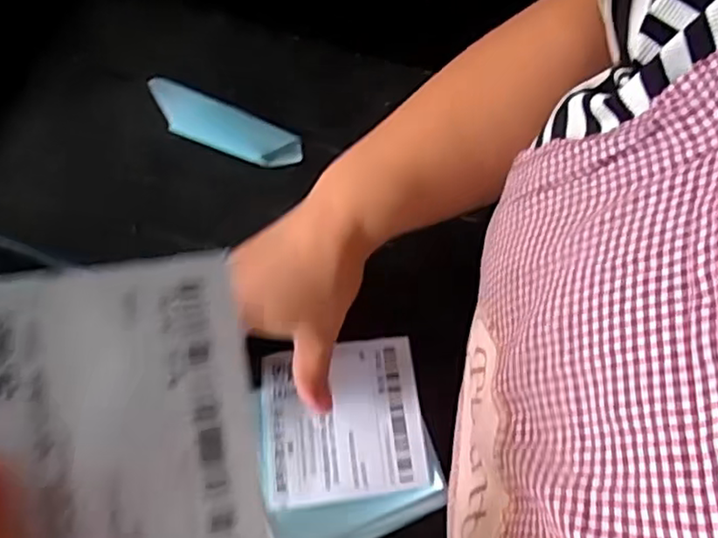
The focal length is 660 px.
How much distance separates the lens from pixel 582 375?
0.23 m

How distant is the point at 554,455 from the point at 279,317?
19.2 cm

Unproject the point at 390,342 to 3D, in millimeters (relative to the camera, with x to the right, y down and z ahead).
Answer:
(22, 50, 464)

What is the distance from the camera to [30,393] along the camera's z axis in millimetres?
212

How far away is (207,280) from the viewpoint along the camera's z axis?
23.1 centimetres

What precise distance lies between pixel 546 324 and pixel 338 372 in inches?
9.08

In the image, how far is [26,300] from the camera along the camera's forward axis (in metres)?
0.21

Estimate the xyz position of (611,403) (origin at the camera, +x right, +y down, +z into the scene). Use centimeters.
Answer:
(8.3, 4.3, 21.6)

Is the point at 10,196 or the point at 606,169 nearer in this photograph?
the point at 606,169

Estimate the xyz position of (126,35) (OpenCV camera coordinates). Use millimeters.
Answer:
(-197, -200, 558)

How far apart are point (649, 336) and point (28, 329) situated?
195 millimetres

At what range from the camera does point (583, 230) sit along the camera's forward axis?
0.823ft

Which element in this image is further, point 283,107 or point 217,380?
point 283,107

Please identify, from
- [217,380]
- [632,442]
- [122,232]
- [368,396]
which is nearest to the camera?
[632,442]

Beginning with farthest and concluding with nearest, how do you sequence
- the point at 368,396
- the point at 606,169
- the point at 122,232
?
the point at 122,232
the point at 368,396
the point at 606,169

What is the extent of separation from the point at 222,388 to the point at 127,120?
36.1 cm

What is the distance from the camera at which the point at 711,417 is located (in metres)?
0.18

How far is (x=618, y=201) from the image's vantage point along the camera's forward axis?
241 mm

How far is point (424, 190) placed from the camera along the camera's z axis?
1.261ft

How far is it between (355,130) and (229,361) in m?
0.34

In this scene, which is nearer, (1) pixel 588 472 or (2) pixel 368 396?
(1) pixel 588 472

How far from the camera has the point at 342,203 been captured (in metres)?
0.38

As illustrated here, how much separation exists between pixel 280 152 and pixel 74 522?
0.36 metres
